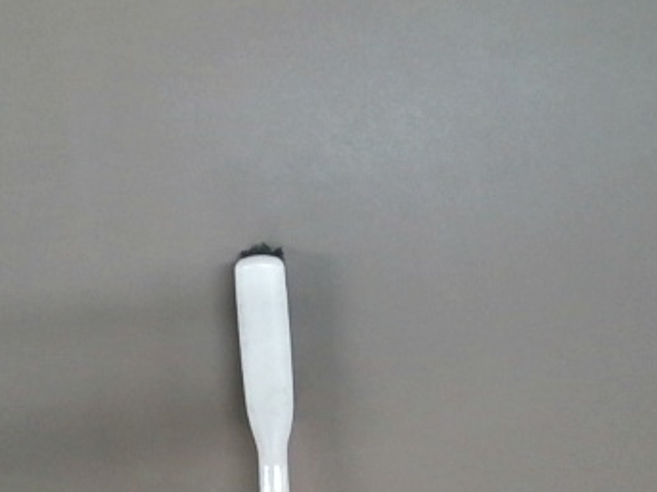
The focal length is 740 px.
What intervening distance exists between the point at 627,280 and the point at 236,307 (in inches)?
12.80

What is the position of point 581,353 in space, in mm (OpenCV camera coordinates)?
(213, 91, 630)

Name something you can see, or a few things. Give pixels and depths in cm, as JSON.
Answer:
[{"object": "brush", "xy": [269, 380], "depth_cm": 57.2}]

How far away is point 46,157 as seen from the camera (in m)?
0.594

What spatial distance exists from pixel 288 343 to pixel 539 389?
0.725 ft

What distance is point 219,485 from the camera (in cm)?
62.2

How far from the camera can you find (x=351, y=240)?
612 millimetres

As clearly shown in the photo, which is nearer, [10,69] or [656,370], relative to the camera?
[10,69]

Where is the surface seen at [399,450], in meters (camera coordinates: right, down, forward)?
(0.061, 0.177, 0.628)

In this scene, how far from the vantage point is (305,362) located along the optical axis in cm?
61.7

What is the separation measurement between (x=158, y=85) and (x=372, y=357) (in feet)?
0.920

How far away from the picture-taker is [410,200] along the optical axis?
2.009 feet

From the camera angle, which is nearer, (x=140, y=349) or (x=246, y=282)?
(x=246, y=282)

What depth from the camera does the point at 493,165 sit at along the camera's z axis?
0.614 metres

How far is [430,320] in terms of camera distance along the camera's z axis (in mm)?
621

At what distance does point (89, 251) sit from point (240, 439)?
202 mm

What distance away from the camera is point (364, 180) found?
1.999 ft
